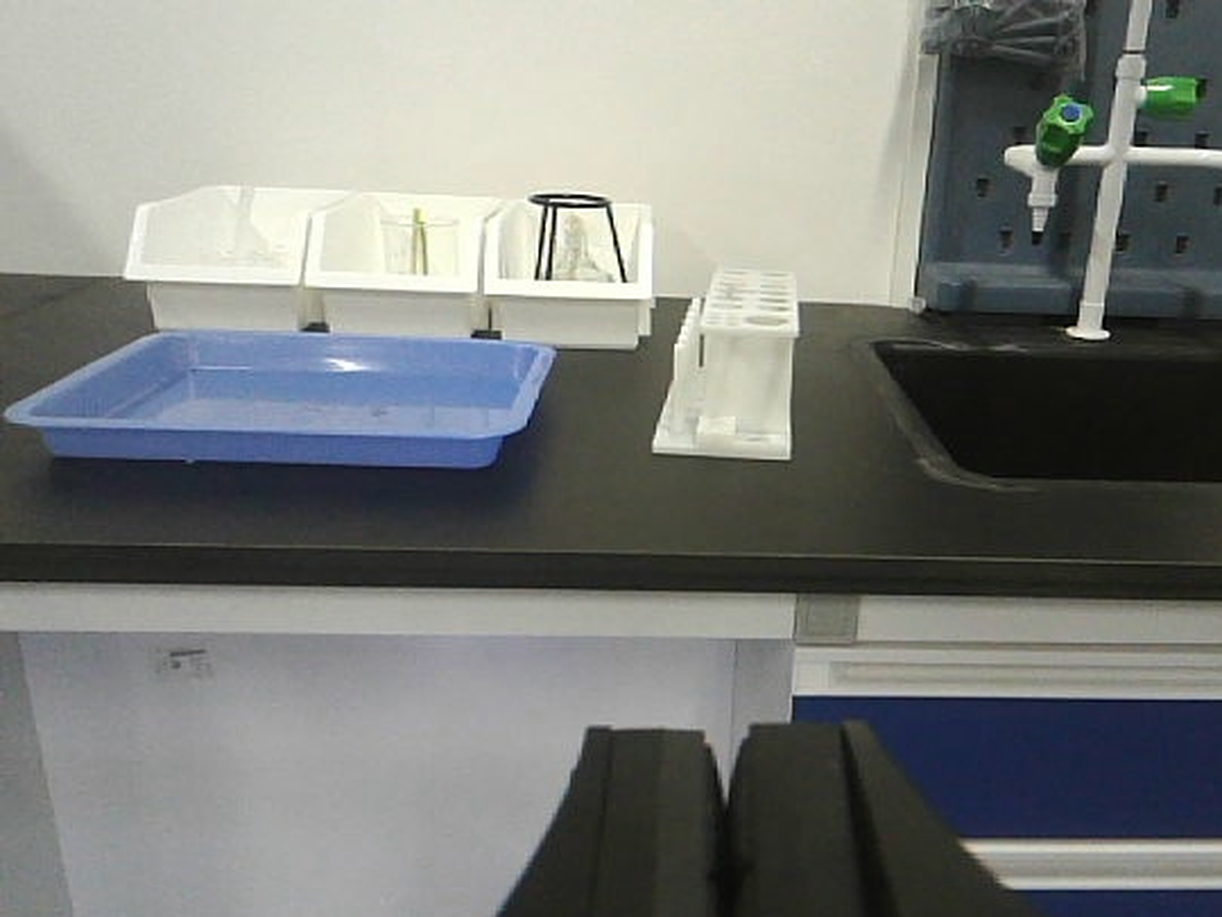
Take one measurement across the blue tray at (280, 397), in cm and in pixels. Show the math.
Real size ~ 33.4 cm
Endpoints: (40, 391), (533, 404)
Size in pixels = sqrt((533 - 40)**2 + (404 - 391)**2) = 493 px
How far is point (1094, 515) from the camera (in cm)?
72.2
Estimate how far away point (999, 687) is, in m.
0.698
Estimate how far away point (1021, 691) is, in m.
0.701
